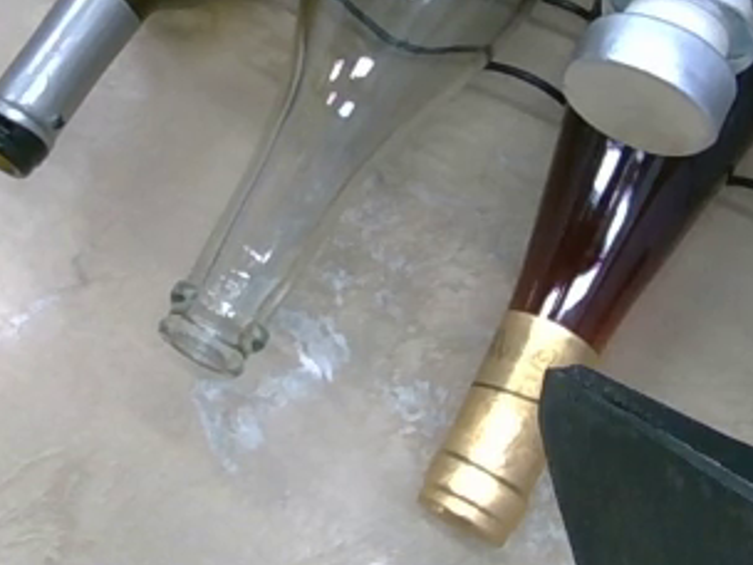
Does the silver cap near column 647, row 80 measure wider than 43 mm? Return a boolean.
False
Toward which side of the image, left or right, must the silver cap near column 647, row 80 move to be horizontally centred?
Left
